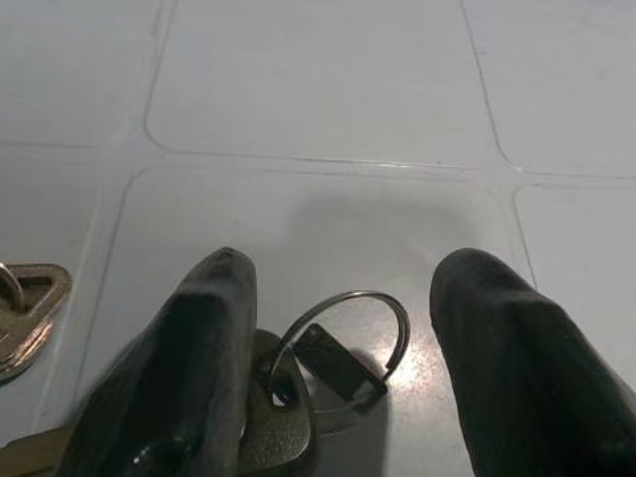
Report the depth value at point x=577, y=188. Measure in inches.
around 6.9 inches

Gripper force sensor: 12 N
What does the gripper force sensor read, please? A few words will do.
It reads 12 N.

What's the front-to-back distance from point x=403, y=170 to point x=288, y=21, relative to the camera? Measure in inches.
around 1.0 inches

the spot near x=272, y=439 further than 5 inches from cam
no

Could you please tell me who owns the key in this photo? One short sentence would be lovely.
I'm afraid the photo can't show who owns the key.

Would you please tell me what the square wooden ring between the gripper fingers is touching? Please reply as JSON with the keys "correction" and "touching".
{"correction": "The ring is round and metallic, not square and wooden.", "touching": "It passes through a hole in the head of a key."}

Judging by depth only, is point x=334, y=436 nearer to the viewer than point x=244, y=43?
yes

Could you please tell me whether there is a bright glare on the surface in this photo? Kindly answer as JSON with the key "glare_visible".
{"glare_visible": true}

